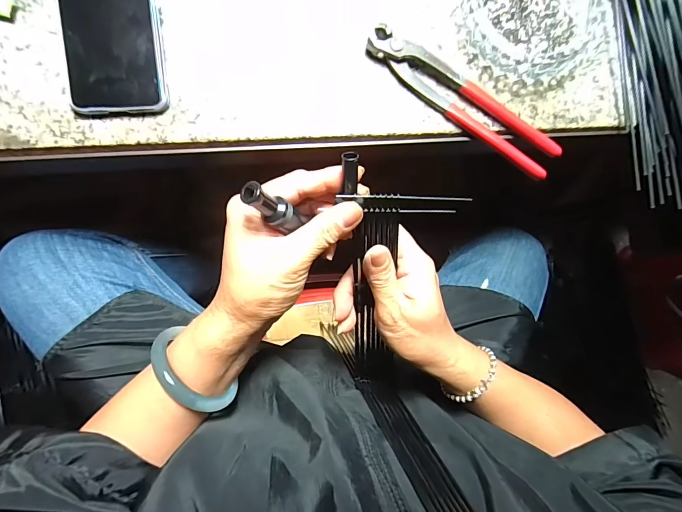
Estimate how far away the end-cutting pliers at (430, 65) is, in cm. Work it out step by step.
Opposite edges: (374, 27), (559, 156)
True size across the view ≈ 20.3 cm
Size in the image = √((559 − 374)² + (156 − 27)²) = 226 px
Focal length ≈ 360 px
Depth = focal length × true size / size in the image = 360 × 20.3 / 226 = 32.3 cm
